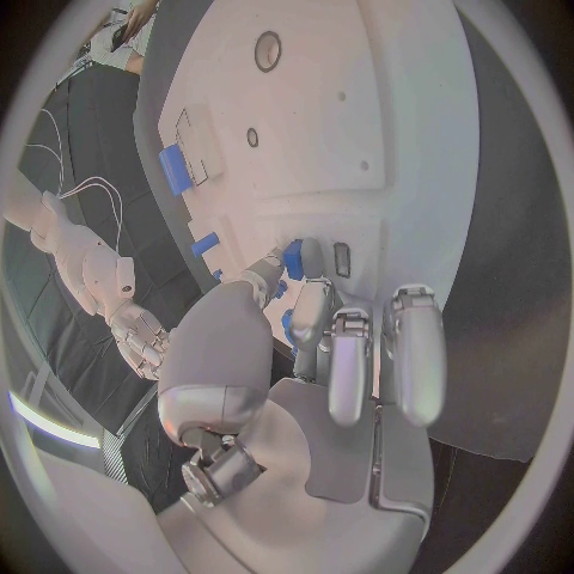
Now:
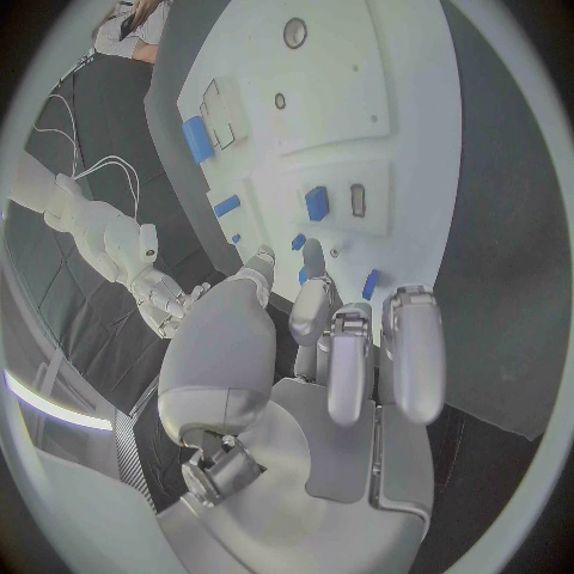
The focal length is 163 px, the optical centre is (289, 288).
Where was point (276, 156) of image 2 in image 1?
[253, 198]
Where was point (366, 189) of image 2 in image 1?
[352, 249]
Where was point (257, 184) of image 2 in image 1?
[235, 225]
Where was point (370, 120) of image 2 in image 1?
[359, 167]
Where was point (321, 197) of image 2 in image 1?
[301, 252]
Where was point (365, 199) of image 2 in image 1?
[350, 259]
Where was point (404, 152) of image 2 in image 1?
[401, 209]
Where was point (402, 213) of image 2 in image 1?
[393, 276]
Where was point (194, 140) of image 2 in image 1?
[171, 172]
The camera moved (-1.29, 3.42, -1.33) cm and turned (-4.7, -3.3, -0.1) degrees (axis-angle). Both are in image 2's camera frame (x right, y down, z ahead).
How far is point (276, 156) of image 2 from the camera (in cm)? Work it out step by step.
Match in image 1: (253, 198)
Lens distortion: too large to triangulate
Estimated depth: about 15.5 cm
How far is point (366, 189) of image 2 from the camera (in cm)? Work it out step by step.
Match in image 1: (352, 249)
Lens distortion: too large to triangulate
Estimated depth: about 11.3 cm
